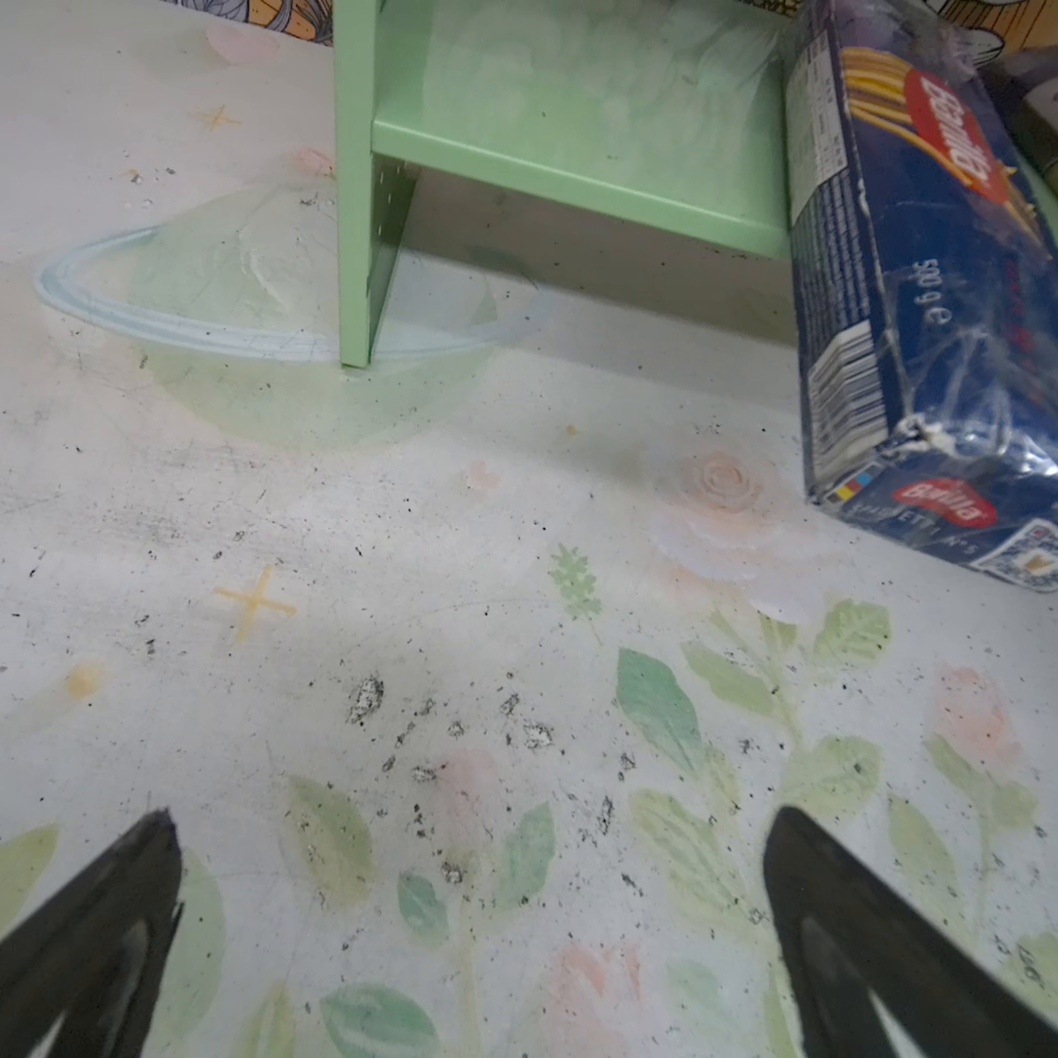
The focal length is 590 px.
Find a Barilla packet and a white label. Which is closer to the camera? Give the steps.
Barilla packet: pixel (970, 428), depth ≈ 13.3 cm
White label: pixel (817, 160), depth ≈ 20.9 cm
Compare the depths: 13.3 < 20.9
Answer: Barilla packet
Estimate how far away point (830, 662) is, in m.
0.270
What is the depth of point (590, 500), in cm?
29.1
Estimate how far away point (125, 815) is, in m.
0.197
